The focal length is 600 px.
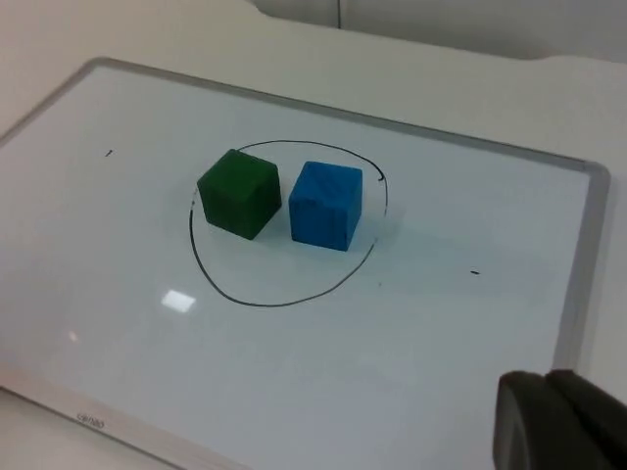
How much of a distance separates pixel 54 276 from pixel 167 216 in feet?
0.349

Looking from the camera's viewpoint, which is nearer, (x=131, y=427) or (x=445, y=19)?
(x=131, y=427)

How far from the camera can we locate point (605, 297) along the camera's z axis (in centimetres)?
46.7

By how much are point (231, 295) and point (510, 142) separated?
32.3 cm

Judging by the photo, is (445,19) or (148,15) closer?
(445,19)

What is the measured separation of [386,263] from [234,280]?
0.126m

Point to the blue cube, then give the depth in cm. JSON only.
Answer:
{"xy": [325, 205], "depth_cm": 46.8}

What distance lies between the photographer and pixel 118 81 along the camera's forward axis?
696 mm

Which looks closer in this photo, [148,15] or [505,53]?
[505,53]

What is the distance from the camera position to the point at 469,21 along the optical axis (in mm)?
729

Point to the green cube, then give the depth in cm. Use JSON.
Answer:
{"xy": [240, 192], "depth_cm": 48.4}

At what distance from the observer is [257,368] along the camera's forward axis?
43.2 cm

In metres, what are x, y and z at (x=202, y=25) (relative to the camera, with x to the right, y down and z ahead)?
(-0.143, -0.294, 0.781)

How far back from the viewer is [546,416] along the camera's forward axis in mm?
97

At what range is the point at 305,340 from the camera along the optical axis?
447 millimetres

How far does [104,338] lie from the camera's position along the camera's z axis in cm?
45.8

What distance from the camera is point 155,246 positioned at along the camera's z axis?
0.519 meters

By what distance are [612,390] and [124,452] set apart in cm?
33.4

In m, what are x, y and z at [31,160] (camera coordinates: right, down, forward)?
(-0.282, -0.093, 0.607)
